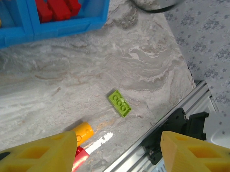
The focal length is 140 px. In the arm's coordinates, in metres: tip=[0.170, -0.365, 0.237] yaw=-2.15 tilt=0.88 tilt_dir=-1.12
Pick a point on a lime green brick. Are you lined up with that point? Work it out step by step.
Lime green brick: at (119, 103)
Going straight down, the gripper lands at: (60, 130)
Error right in the picture: about 0.130 m
Error up in the picture: about 0.063 m
Picture right, in the arm's axes = (cos(yaw), sin(yaw)) = (cos(-2.15), sin(-2.15)) = (-0.547, -0.837)
Picture up, in the arm's axes = (-sin(yaw), cos(yaw)) = (0.837, -0.547)
Move = error right * picture right + error up * picture up = 0.130 * (-0.547, -0.837) + 0.063 * (0.837, -0.547) = (-0.018, -0.143) m
Target = tip + move = (0.170, -0.365) + (-0.018, -0.143) = (0.152, -0.508) m
Length of the move = sqrt((-0.018)^2 + (-0.143)^2) = 0.144 m
Lined up (within 0.02 m)? 0.144 >= 0.02, so no
